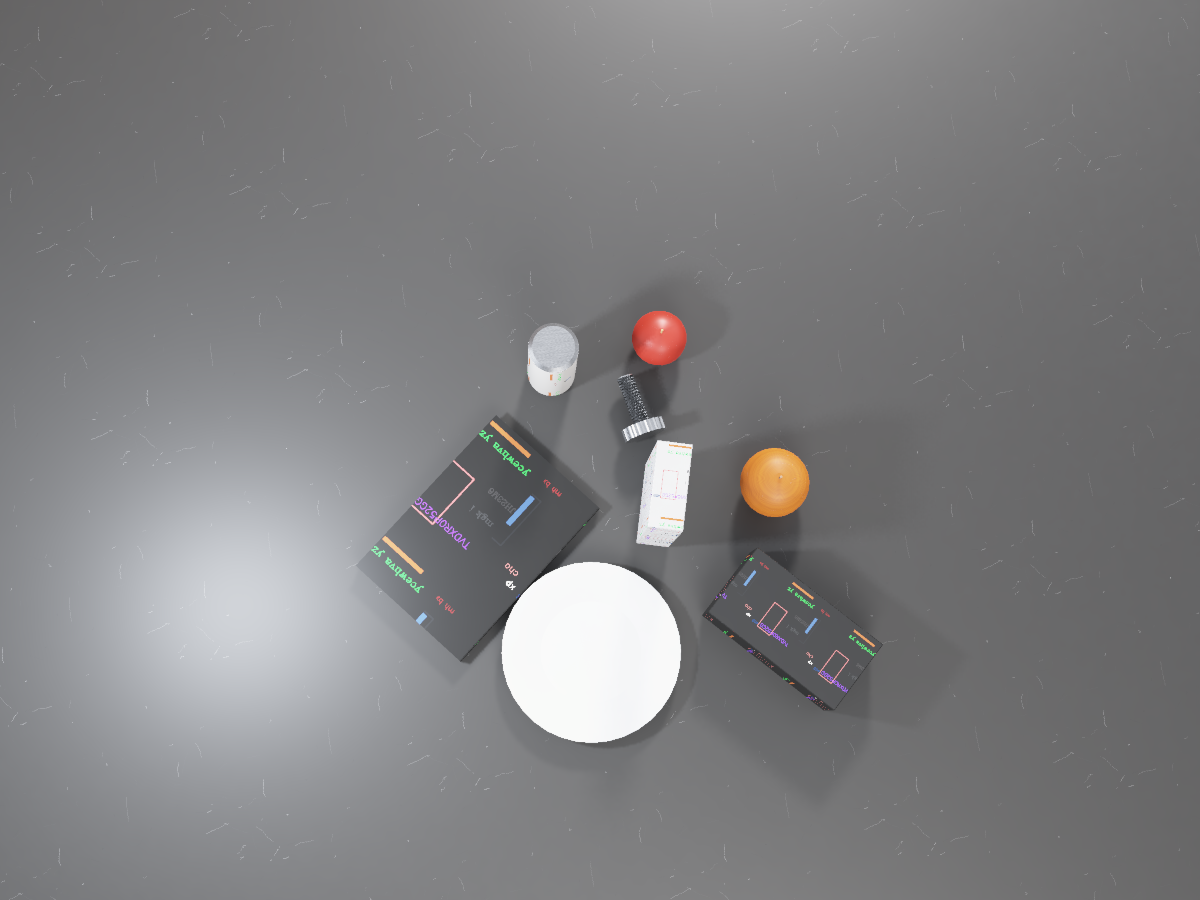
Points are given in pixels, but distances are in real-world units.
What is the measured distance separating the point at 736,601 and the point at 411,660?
1.177 ft

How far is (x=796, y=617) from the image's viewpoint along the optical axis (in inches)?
66.73

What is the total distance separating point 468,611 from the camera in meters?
1.724

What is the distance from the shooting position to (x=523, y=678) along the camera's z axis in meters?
1.719

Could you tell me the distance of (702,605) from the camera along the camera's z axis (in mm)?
1754

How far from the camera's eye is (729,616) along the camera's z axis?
1692mm

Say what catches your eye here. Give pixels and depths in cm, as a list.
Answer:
- box [664, 494]: 160.7 cm

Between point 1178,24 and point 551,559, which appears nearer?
point 551,559

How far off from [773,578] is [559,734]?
284 mm

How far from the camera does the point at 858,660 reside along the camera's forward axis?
1691 millimetres

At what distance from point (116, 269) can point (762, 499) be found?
76.5 cm

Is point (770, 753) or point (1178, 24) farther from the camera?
point (1178, 24)

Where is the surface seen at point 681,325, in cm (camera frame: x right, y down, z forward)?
(9.0, -13.8, 175.9)

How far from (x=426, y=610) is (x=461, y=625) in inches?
1.63

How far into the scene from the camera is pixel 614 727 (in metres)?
1.713

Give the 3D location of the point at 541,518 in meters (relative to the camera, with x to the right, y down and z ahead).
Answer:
(-0.064, 0.075, 1.744)

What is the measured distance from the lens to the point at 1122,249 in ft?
6.050
